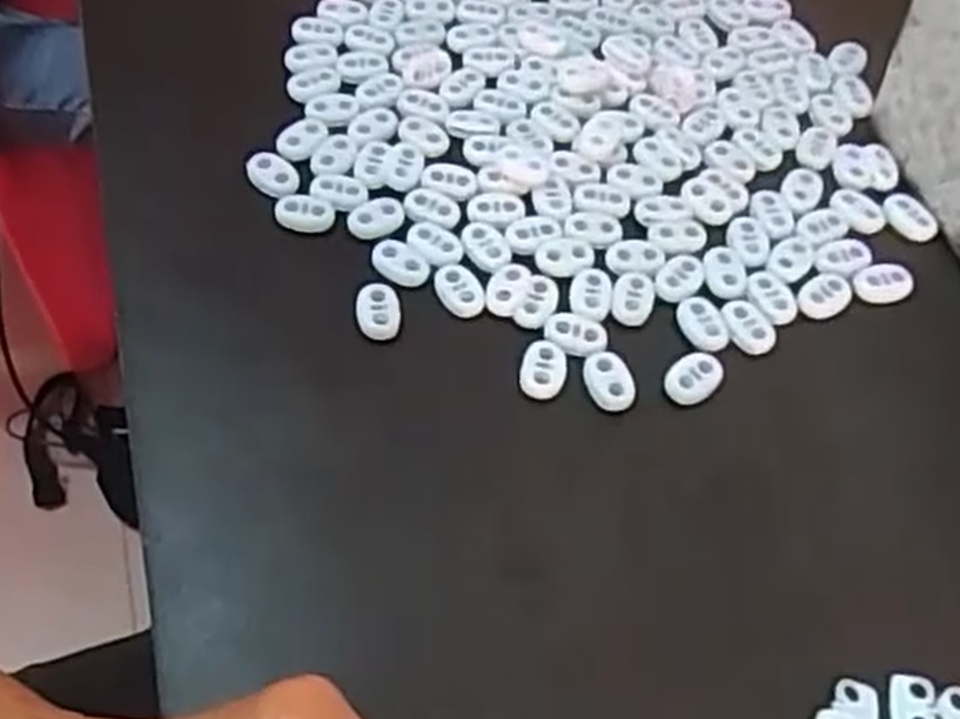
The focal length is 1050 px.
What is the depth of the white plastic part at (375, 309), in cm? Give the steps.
Endpoints: (378, 282), (378, 343)
Physical size ≈ 2.2 cm
Size in pixels = 343 - 282 = 61 px
Depth = focal length * physical size / size in pixels = 1050 * 2.2 / 61 = 37.9 cm
